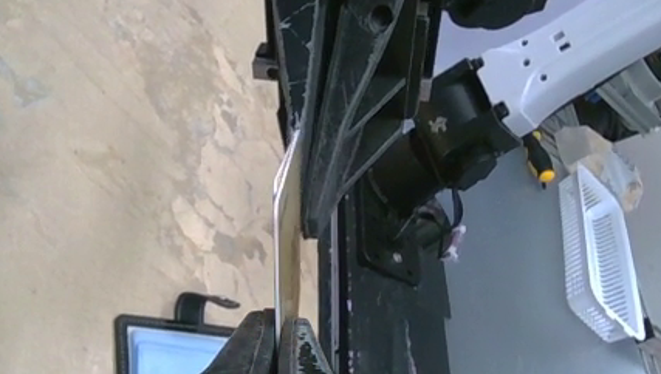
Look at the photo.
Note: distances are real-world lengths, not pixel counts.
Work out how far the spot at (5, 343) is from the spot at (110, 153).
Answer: 15.6 cm
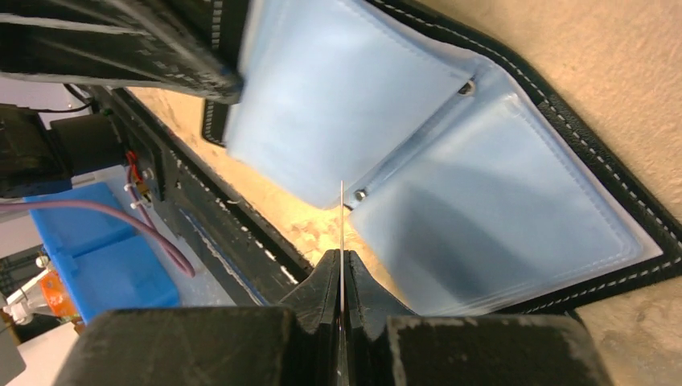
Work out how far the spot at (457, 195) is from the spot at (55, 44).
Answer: 14.3 cm
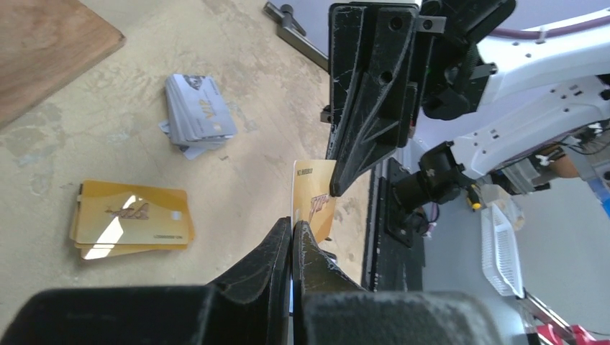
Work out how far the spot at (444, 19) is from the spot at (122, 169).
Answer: 30.2 cm
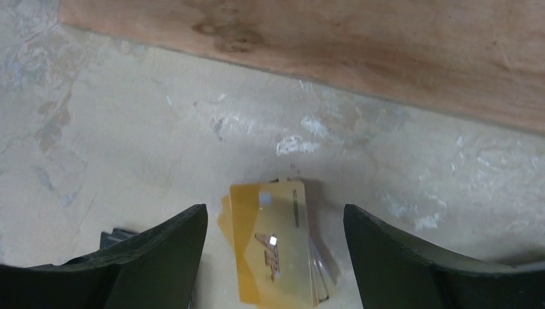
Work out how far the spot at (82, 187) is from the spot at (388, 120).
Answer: 29.1 cm
